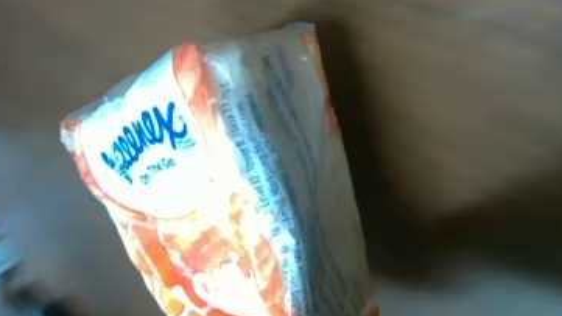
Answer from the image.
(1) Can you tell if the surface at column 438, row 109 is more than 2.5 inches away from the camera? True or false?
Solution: true
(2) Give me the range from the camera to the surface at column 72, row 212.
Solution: ~29.8 centimetres
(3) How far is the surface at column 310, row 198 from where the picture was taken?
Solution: ~8.9 centimetres
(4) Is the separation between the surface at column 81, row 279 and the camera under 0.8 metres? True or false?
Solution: true
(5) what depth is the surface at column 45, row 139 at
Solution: ~27.3 centimetres
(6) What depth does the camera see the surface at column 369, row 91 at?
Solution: ~9.6 centimetres
